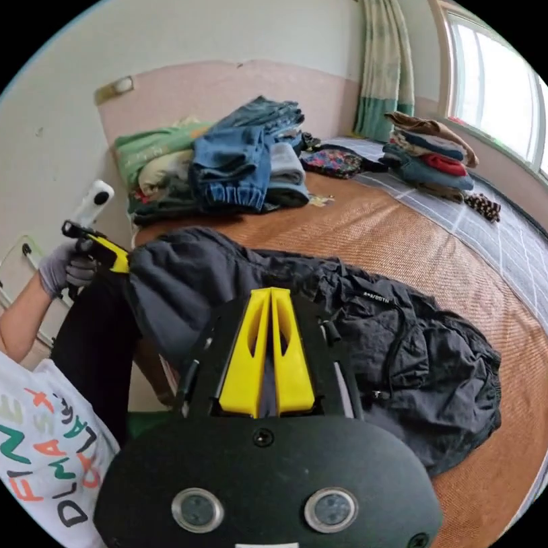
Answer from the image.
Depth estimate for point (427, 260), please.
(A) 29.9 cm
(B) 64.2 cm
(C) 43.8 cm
(C) 43.8 cm
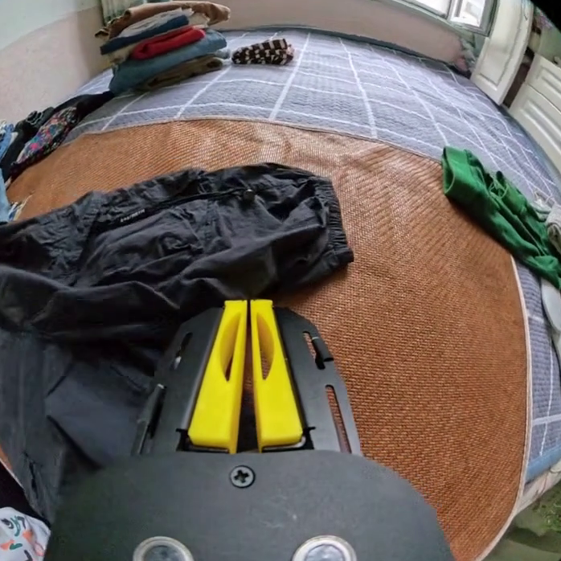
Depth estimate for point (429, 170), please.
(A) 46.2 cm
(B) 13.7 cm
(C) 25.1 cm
(A) 46.2 cm
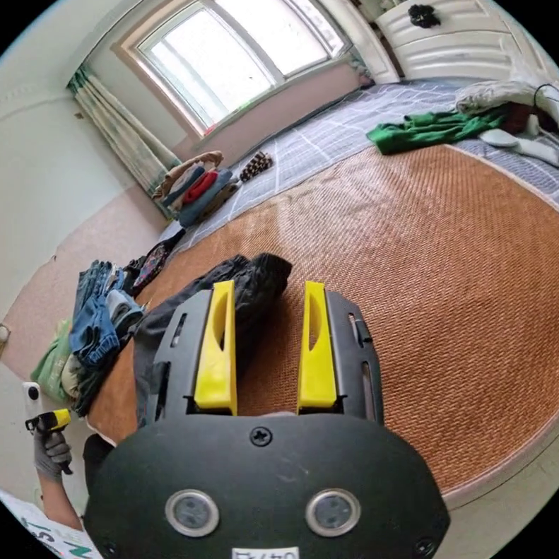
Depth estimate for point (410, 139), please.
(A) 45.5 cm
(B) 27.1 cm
(A) 45.5 cm
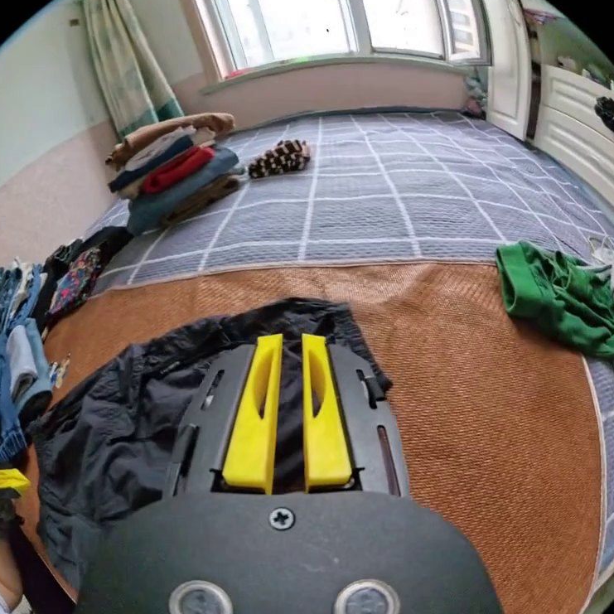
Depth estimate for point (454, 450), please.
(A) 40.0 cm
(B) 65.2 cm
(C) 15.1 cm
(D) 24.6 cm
(D) 24.6 cm
